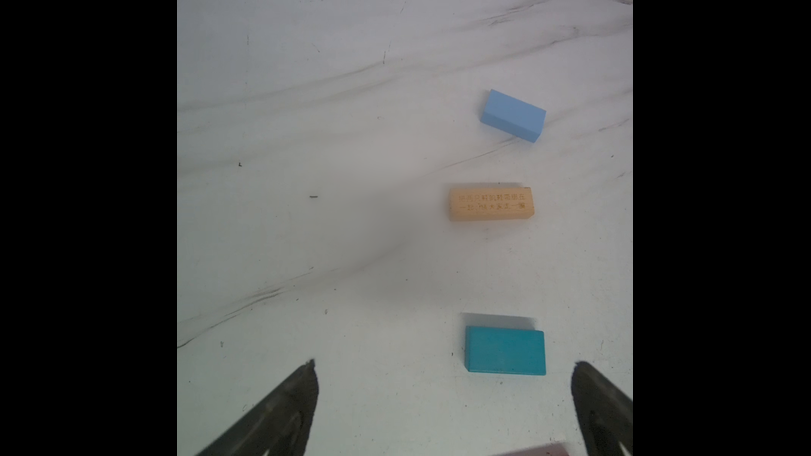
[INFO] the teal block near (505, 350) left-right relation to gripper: right
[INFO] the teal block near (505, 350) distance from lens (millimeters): 192
